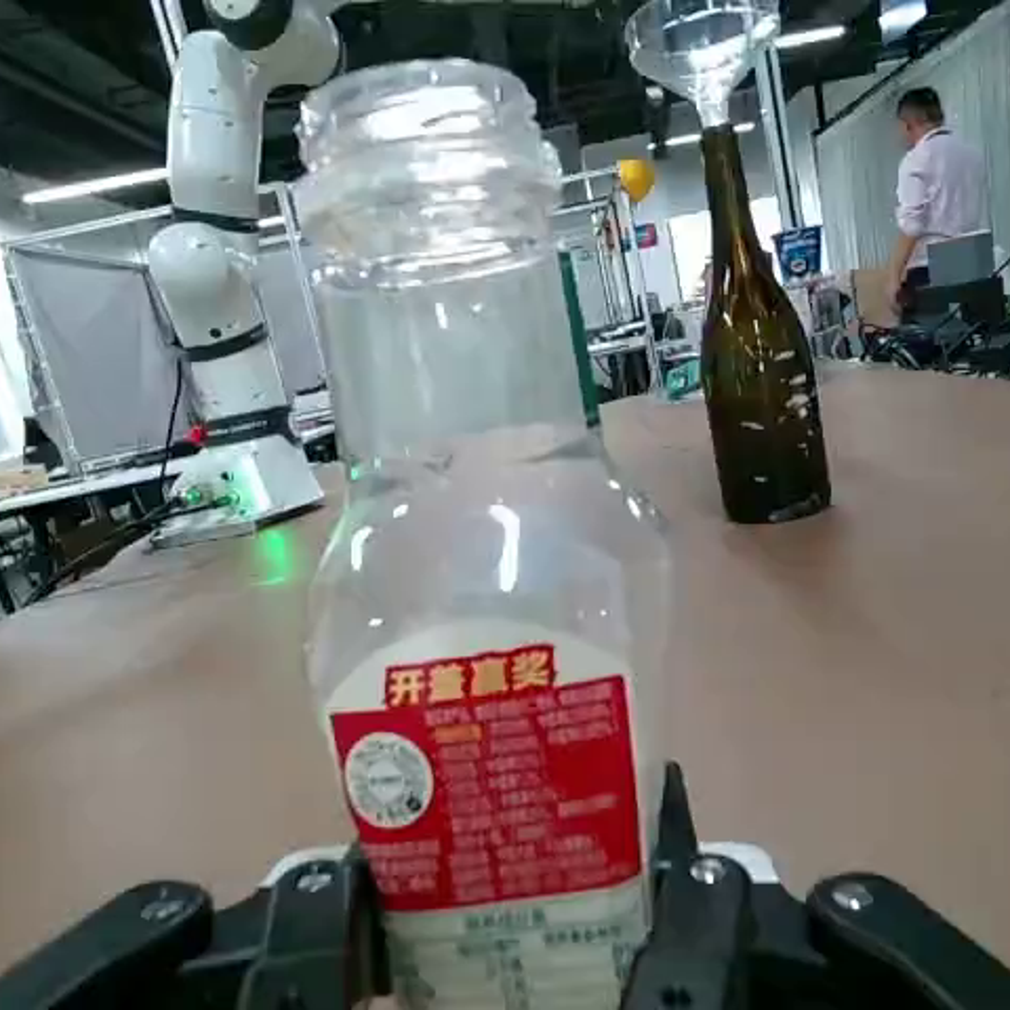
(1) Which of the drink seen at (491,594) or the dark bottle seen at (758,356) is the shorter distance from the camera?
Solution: drink
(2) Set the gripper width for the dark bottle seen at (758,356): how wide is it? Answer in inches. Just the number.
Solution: 2.8
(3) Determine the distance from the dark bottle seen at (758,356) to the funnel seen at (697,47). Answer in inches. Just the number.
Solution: 8.7
